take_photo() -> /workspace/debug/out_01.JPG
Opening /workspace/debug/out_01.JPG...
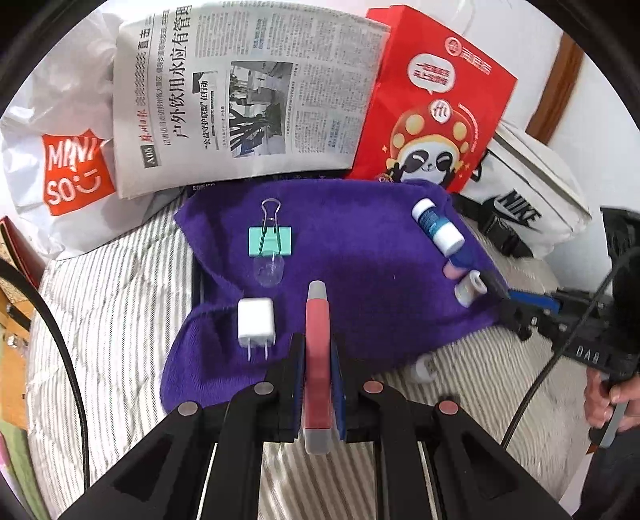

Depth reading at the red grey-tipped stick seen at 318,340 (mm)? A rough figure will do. Around 113mm
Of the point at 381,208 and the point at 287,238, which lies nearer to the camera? The point at 287,238
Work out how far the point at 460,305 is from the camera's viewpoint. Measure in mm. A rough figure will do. Around 247mm
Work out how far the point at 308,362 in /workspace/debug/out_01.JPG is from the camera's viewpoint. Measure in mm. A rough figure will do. Around 108mm
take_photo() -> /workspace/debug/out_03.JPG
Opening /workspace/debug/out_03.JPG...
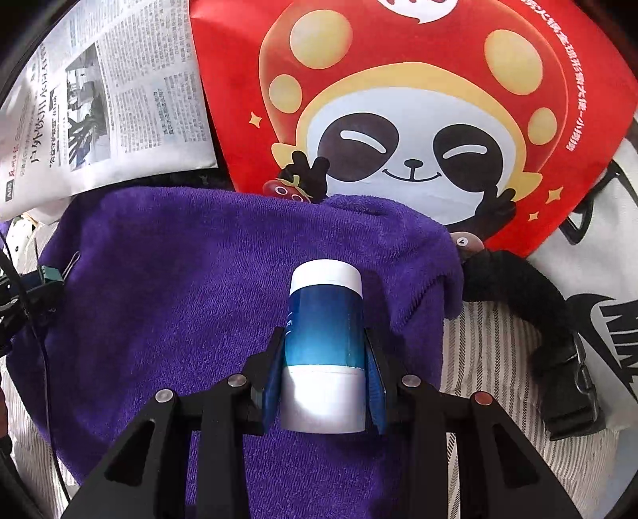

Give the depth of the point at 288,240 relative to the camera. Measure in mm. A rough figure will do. Around 139mm
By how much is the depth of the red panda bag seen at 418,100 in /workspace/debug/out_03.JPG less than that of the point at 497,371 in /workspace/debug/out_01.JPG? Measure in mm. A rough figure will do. 129mm
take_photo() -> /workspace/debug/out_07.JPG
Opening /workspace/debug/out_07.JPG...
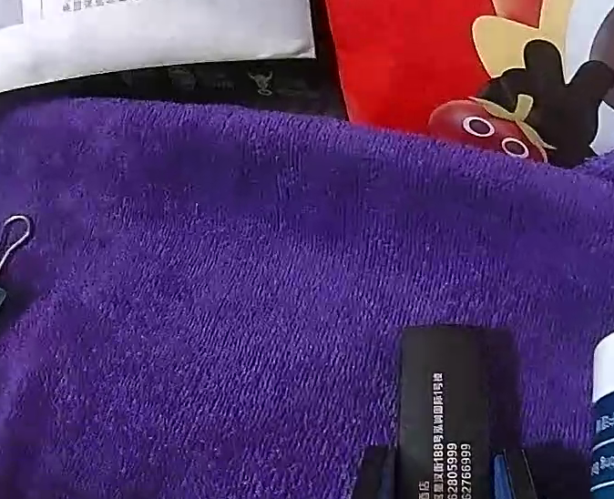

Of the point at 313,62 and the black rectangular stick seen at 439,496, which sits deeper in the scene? The point at 313,62
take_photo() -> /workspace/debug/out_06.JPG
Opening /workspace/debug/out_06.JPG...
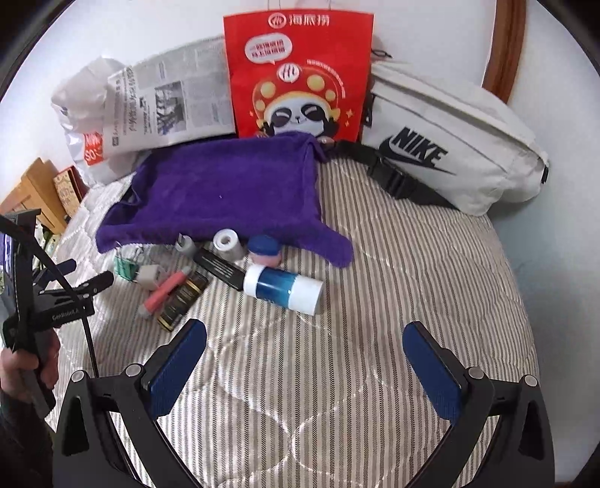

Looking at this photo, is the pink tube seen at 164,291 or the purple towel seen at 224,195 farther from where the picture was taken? The purple towel
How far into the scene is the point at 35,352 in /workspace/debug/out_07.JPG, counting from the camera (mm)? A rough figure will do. Around 164mm
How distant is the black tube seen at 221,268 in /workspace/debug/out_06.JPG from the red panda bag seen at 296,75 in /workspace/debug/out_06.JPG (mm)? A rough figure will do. Around 317mm
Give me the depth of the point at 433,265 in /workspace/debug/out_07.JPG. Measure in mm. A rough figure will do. Around 139mm
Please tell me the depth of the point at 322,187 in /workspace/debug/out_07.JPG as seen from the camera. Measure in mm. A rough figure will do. Around 146mm
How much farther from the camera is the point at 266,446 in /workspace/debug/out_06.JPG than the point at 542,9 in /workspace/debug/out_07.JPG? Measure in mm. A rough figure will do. 54mm
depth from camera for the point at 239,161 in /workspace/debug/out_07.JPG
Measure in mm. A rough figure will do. Around 153mm
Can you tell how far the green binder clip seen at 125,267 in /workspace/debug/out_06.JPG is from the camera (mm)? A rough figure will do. Around 248mm
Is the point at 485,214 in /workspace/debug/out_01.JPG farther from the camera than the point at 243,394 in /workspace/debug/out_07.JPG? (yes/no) Yes
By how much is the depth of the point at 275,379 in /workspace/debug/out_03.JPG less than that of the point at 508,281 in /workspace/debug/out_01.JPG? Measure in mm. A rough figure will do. 215mm
